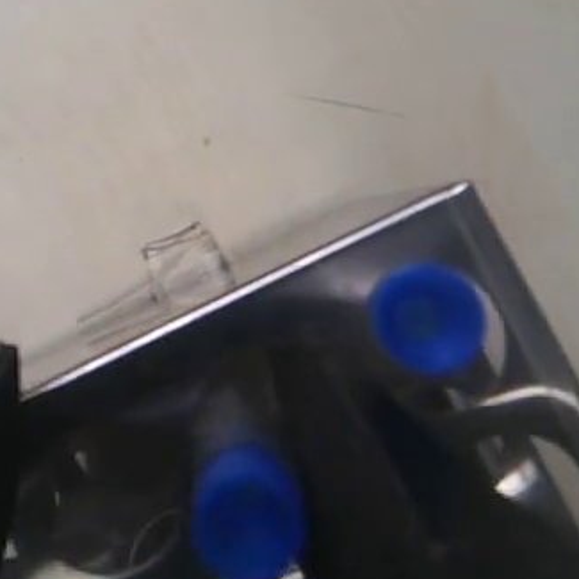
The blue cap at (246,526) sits 3.3 cm from the gripper's fingertips.
